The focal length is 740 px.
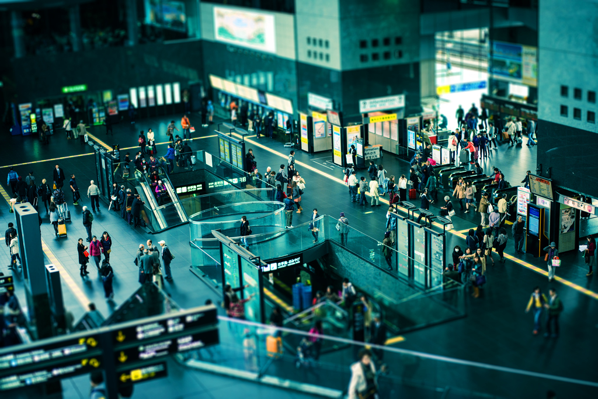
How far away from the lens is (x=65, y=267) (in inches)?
1040

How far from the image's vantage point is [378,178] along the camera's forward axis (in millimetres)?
33156

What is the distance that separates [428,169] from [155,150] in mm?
15348

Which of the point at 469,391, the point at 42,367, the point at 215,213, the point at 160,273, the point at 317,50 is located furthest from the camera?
the point at 317,50

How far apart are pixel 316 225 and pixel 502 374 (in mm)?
11143

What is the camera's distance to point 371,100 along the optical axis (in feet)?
144

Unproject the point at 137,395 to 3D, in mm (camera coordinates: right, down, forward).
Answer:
(-3773, 4585, 17266)

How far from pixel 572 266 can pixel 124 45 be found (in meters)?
37.8

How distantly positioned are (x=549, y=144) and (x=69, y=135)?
31255 mm

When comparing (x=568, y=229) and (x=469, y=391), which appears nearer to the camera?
(x=469, y=391)

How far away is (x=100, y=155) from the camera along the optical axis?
113ft

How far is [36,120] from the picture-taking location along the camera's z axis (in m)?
47.8

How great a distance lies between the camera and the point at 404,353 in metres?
17.0

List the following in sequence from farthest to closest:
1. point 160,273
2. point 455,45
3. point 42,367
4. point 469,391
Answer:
point 455,45
point 160,273
point 469,391
point 42,367

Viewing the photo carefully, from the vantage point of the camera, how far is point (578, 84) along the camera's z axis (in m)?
23.5

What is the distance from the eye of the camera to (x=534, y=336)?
20.2 metres

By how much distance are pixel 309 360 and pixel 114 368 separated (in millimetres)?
4669

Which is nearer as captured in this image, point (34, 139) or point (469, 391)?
point (469, 391)

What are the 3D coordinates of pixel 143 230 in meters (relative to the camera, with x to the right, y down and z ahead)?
(-6.37, 1.27, 30.23)

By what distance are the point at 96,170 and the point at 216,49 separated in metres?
21.3

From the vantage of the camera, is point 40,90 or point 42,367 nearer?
point 42,367

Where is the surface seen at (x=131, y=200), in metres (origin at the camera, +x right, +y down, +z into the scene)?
(-7.05, 0.05, 31.02)

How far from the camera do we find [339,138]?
37312mm
